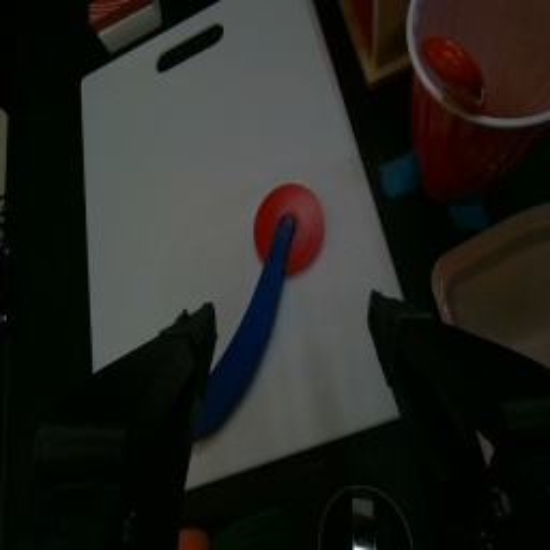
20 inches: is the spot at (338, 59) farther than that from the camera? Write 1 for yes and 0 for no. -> 0
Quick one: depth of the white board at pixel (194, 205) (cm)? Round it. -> ~31 centimetres
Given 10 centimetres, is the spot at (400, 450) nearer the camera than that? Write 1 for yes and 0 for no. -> 0
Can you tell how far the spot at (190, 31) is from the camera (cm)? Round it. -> ~36 centimetres
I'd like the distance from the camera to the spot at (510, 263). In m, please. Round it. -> ~0.24 metres
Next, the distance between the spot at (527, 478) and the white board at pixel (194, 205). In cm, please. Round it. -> ~29 centimetres
